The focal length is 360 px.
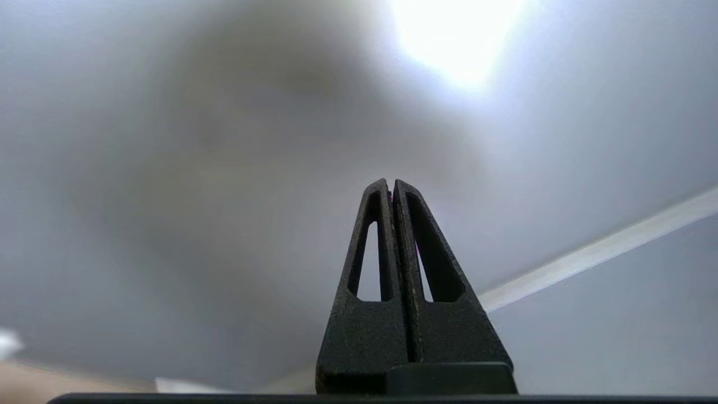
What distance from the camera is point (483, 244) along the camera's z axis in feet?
0.884

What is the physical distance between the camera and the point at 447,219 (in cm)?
24.4
